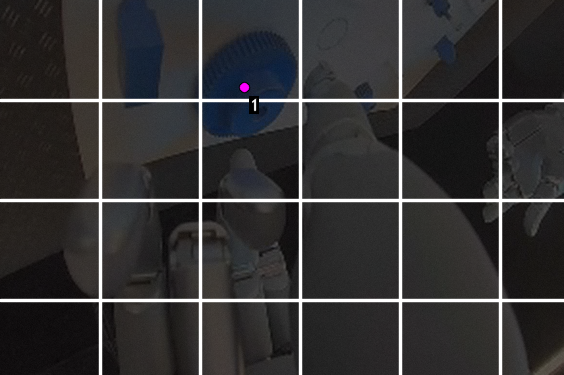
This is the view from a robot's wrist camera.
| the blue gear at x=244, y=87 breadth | 6cm. |
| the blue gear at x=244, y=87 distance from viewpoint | 12cm. |
